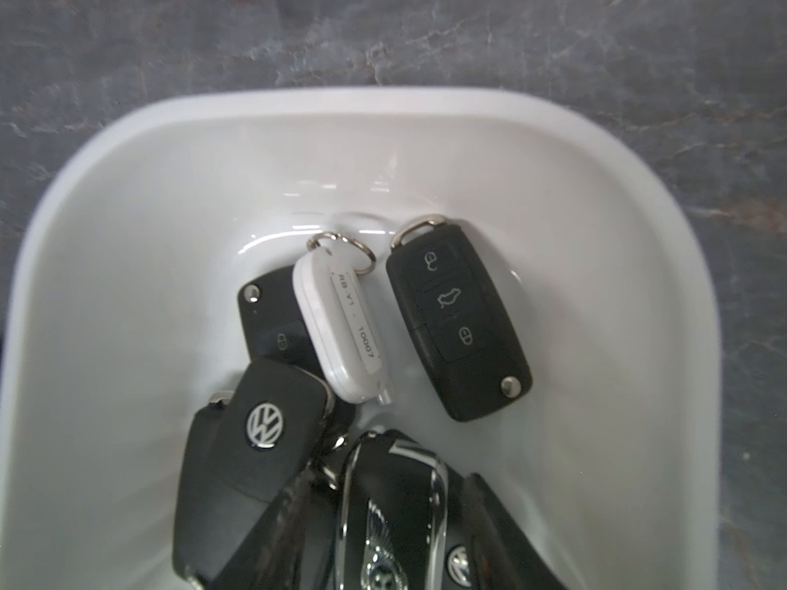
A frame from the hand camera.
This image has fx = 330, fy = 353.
From the camera, which is not to the left of the other, the keys seen at 460,321 or the white tag seen at 337,326?
Answer:
The keys.
Drawing a vertical line through the white tag seen at 337,326, how many of the keys seen at 460,321 and the white tag seen at 337,326 lie strictly to its right in the picture: one or none?
Answer:
One.
